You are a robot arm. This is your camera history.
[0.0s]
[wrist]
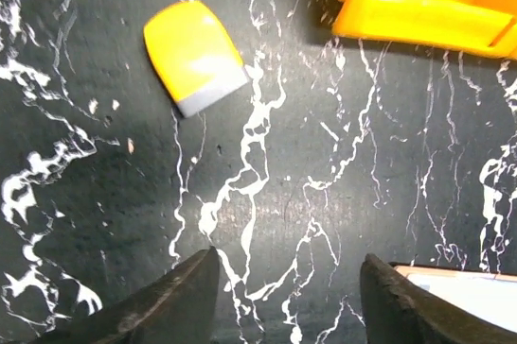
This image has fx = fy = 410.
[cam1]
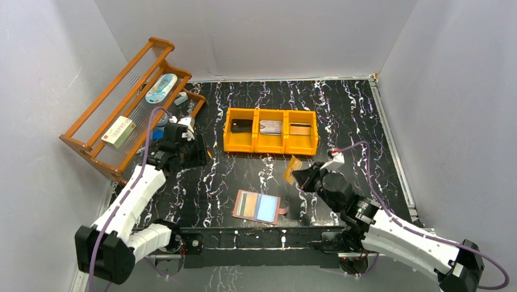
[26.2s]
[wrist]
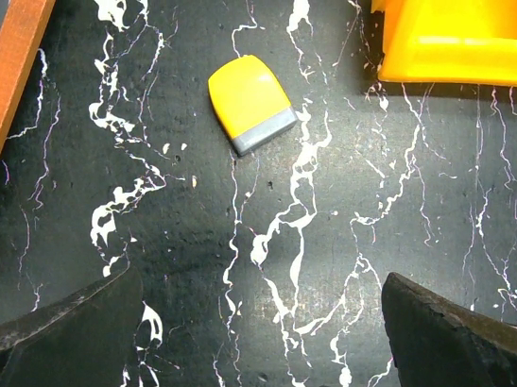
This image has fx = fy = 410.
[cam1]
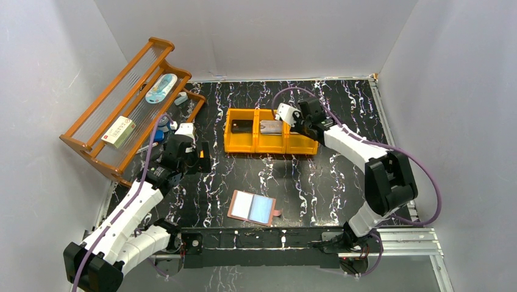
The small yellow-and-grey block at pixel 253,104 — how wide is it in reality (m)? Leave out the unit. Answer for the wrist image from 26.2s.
0.044
